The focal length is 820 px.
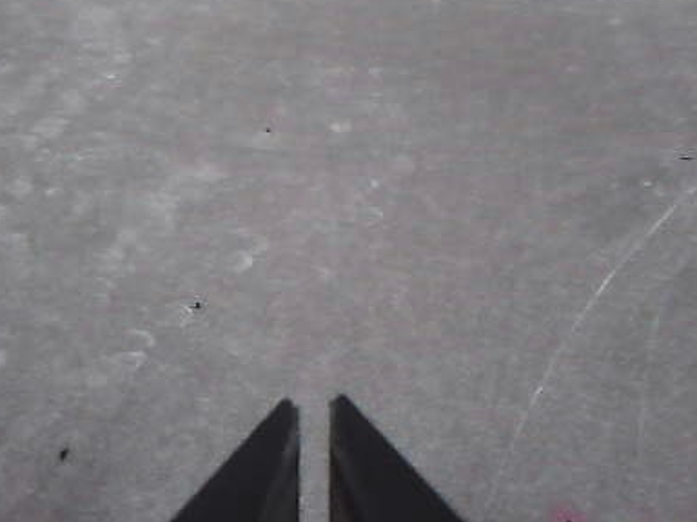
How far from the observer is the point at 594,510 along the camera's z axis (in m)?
0.262

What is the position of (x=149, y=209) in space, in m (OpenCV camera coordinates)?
(-0.096, -0.025, 0.389)

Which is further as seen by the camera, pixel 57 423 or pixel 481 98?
pixel 481 98

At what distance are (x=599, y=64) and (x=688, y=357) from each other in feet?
0.985

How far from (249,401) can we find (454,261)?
0.123 meters

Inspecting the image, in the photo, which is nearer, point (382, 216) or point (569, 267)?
point (569, 267)

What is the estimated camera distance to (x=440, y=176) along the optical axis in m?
0.429

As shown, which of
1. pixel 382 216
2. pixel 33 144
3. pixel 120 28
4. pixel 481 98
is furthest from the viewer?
pixel 120 28

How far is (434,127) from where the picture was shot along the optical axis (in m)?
0.477

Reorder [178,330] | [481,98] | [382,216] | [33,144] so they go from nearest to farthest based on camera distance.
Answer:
[178,330]
[382,216]
[33,144]
[481,98]

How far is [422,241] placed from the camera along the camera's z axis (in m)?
0.378

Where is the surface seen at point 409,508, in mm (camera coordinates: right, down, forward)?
(6, 26, 89)

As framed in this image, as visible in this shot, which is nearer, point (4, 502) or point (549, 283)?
point (4, 502)

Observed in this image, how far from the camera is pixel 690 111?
1.673 ft

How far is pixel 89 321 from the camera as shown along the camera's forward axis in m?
0.319

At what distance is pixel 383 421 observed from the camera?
286 mm

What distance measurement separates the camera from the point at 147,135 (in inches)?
17.79

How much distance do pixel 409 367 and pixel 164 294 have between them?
10.5cm

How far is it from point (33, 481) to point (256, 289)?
120mm

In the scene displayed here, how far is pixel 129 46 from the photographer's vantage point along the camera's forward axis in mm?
558

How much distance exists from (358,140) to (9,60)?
247mm

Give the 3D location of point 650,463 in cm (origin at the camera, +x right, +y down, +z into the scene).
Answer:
(9.9, 6.7, 27.9)

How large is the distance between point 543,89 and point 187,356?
1.057 feet
